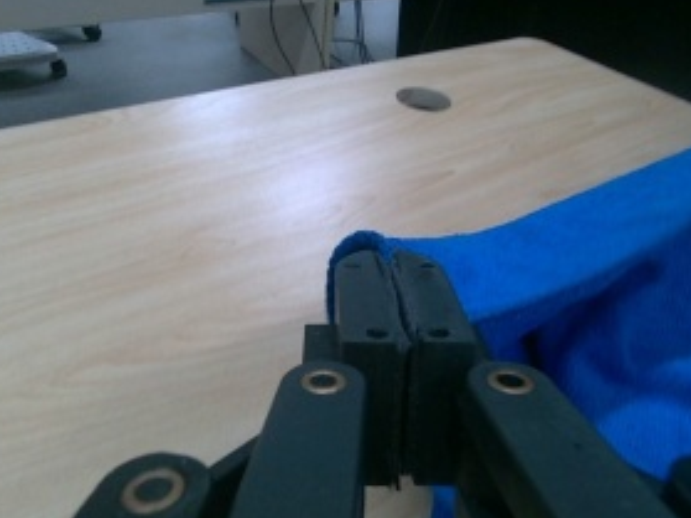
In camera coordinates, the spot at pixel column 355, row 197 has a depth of 0.35 meters.
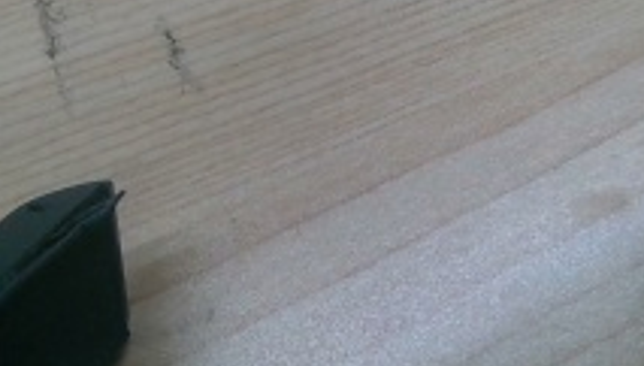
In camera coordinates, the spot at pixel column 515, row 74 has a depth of 0.12 meters.
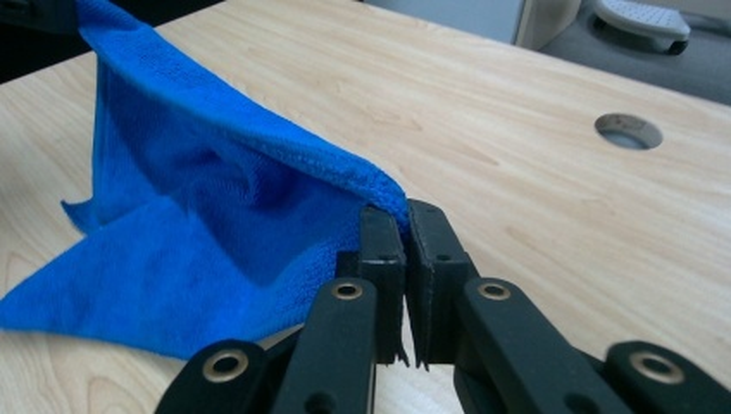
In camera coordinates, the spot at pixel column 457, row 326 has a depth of 0.07 meters.
